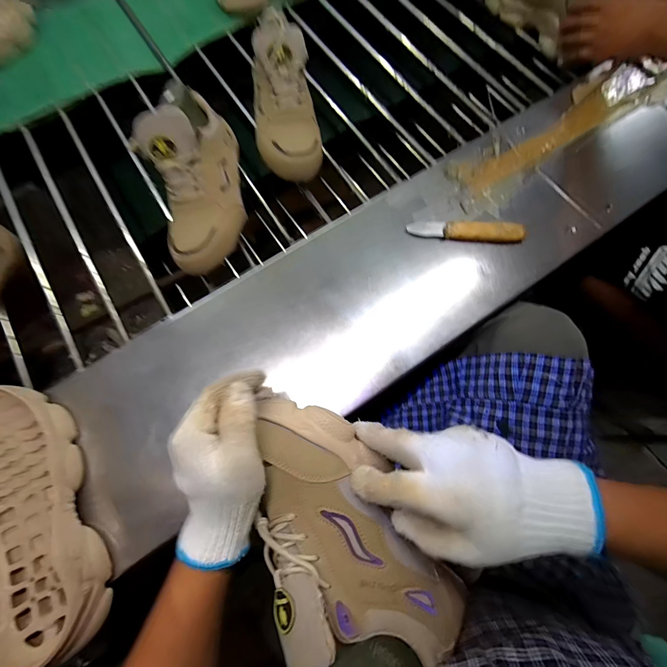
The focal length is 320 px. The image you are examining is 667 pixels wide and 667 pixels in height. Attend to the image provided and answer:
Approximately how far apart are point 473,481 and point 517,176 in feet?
1.521

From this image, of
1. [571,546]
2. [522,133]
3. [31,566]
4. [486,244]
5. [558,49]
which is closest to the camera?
[571,546]

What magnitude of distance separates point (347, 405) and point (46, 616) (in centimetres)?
36.3

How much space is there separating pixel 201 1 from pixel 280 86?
0.400 meters

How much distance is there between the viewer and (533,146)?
48.7 cm

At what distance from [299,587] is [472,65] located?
84.0 cm

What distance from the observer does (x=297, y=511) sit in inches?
10.66

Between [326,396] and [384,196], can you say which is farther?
[384,196]

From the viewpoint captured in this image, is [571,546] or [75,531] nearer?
[571,546]

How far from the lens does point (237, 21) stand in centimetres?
63.5

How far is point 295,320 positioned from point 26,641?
41.2 centimetres

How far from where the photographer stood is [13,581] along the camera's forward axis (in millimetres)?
322

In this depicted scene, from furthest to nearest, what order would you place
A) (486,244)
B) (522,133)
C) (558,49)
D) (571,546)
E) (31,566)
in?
(558,49) → (522,133) → (486,244) → (31,566) → (571,546)

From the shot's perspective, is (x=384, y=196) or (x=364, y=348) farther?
(x=384, y=196)

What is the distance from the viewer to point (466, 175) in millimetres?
485

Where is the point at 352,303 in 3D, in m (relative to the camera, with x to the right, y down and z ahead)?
(0.026, -0.041, 0.430)

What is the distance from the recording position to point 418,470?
10.25 inches

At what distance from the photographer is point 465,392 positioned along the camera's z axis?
0.442 m

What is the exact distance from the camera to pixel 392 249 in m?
0.450

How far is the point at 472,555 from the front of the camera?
0.236 metres

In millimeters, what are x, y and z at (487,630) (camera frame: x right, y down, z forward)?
(131, 253, 269)

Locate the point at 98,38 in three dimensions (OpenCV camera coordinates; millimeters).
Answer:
(-477, -598, 642)

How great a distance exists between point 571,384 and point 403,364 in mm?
192
